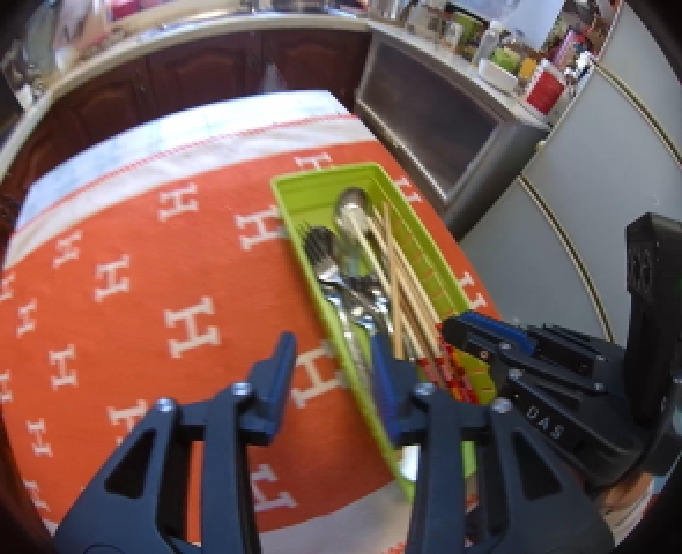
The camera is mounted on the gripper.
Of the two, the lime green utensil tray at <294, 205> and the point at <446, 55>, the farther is the point at <446, 55>.
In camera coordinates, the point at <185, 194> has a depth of 26 cm.
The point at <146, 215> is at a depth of 24 cm.
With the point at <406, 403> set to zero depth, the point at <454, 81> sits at 40 cm.
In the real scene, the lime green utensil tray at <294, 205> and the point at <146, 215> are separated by 18 cm, point to point.
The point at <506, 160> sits 48 cm from the camera.
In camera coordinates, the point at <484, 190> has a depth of 58 cm.
